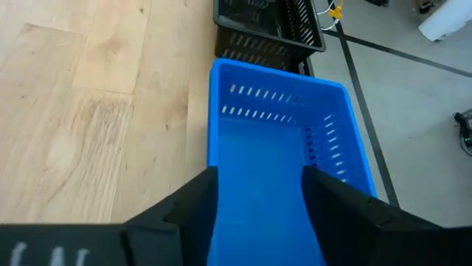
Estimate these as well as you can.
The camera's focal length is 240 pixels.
Q1. How far apart are the fingertips and the blue basket at [280, 140]?
A1. Measured from the fingertips, the blue basket at [280, 140] is 121 mm away.

